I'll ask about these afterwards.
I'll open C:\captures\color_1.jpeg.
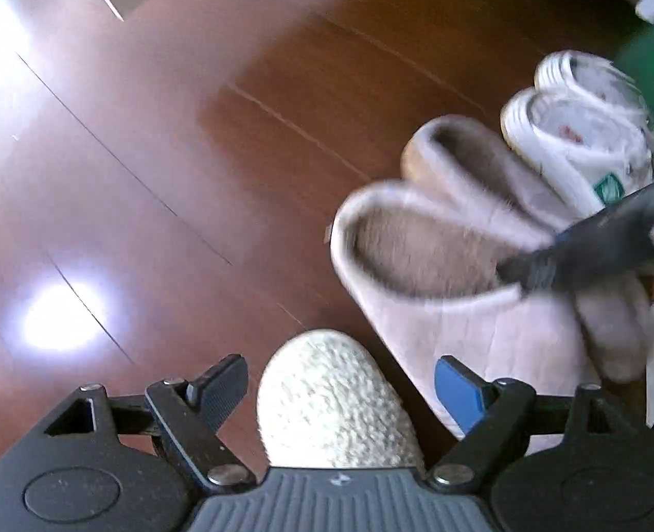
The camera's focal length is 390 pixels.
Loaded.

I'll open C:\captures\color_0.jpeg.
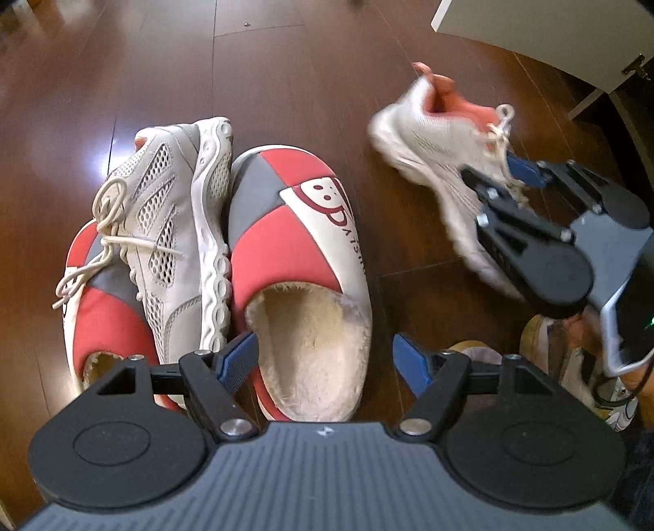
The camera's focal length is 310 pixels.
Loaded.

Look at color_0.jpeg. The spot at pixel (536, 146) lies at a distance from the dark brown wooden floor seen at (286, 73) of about 14.8 inches.
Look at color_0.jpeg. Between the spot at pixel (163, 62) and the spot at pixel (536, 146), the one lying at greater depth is the spot at pixel (536, 146).
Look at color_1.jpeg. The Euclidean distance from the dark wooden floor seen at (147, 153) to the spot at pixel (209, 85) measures 4.3 inches.
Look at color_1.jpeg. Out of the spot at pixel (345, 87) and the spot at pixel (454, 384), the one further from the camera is the spot at pixel (345, 87).
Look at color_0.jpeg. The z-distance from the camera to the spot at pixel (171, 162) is 6.8 inches.
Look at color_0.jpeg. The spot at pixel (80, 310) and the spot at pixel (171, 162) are 4.8 inches apart.
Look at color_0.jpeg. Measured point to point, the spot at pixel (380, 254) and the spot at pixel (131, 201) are 9.0 inches apart.
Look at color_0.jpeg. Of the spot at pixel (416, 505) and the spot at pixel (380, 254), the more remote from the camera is the spot at pixel (380, 254).
